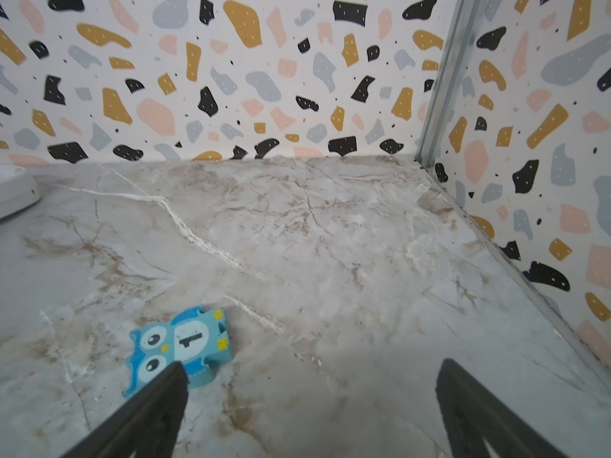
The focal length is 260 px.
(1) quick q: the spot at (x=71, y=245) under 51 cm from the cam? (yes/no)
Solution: yes
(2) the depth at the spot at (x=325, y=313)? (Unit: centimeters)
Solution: That's 23.4 cm.
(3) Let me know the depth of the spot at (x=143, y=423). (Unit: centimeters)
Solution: I'd estimate 7.2 cm.
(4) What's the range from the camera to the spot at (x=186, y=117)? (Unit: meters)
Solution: 0.451 m from the camera.
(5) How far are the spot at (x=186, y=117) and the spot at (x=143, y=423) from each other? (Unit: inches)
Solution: About 18.6 in, straight-line.
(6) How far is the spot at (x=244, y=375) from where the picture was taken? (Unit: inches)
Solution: Around 7.7 in.
